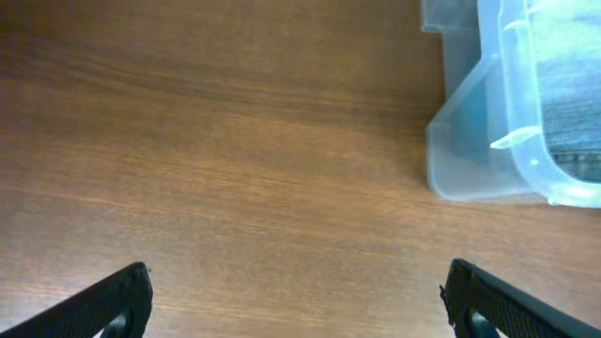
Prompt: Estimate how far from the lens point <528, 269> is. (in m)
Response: around 0.26 m

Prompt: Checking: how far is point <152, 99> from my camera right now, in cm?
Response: around 28 cm

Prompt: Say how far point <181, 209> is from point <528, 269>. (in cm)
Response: around 30 cm

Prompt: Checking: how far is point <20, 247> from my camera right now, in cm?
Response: around 25 cm

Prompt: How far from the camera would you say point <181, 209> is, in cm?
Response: around 26 cm

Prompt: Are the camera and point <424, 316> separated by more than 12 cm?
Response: yes

